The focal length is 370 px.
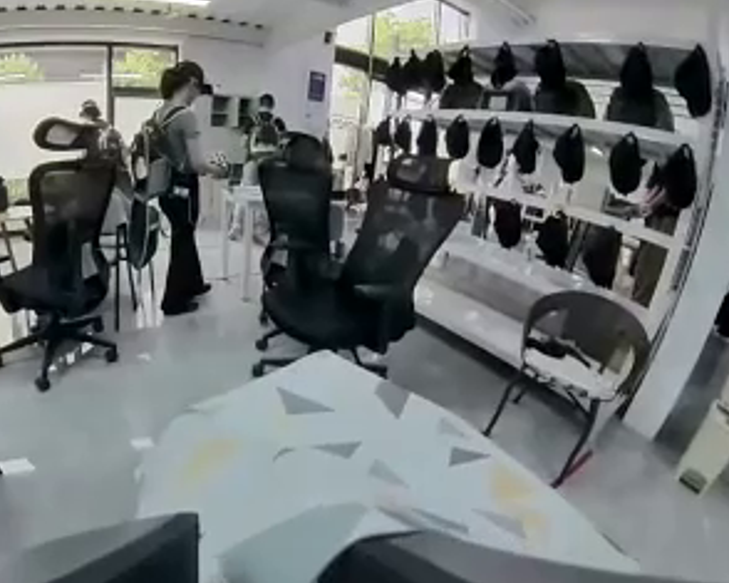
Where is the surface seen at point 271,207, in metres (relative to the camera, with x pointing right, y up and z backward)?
(-0.448, 0.430, -1.824)

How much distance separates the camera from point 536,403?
6.737 feet

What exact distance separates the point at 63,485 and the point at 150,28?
503.2cm

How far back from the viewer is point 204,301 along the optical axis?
8.029ft

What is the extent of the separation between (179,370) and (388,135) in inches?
81.75

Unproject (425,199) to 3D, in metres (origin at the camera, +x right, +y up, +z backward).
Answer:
(0.259, 0.383, -1.617)

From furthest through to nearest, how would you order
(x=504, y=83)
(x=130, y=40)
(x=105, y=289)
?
(x=130, y=40) → (x=504, y=83) → (x=105, y=289)

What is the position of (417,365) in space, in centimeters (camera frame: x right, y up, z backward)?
(31.7, -42.5, -220.5)

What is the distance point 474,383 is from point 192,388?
154.1 centimetres

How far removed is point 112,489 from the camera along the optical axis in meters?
0.917

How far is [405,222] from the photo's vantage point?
165.9 cm

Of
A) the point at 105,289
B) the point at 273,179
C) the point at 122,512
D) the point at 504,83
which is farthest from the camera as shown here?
the point at 504,83

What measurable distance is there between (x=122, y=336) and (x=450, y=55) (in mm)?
2576

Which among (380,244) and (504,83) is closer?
(380,244)

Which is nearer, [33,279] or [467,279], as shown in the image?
[33,279]

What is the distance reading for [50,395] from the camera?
1192mm

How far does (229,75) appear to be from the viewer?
174.21 inches

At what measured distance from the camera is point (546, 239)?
184.1 centimetres

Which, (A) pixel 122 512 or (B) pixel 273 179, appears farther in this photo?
(B) pixel 273 179

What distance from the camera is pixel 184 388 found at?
1501mm

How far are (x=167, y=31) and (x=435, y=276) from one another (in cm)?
426.1

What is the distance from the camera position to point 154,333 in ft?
6.174

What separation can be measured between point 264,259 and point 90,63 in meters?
4.098
